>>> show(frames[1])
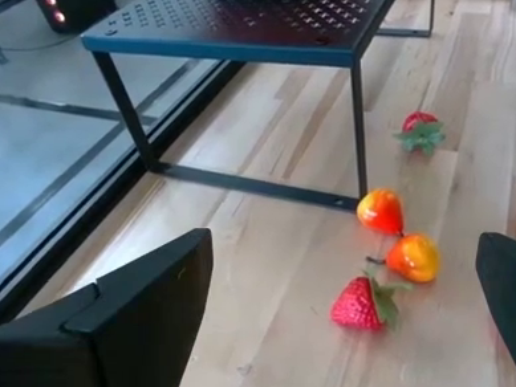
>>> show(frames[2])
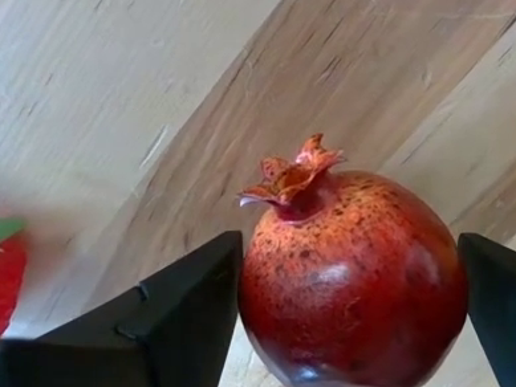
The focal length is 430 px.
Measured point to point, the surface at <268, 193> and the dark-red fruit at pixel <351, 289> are 2.3 cm apart.
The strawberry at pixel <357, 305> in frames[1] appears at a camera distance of 25.2 cm.
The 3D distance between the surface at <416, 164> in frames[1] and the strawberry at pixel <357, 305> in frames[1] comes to 16.0 cm.
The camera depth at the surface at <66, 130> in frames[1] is 218.7 cm.
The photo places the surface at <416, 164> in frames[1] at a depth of 35.8 cm.
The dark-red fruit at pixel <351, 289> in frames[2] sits 7.3 cm from the camera.
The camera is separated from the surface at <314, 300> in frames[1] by 28.8 cm.
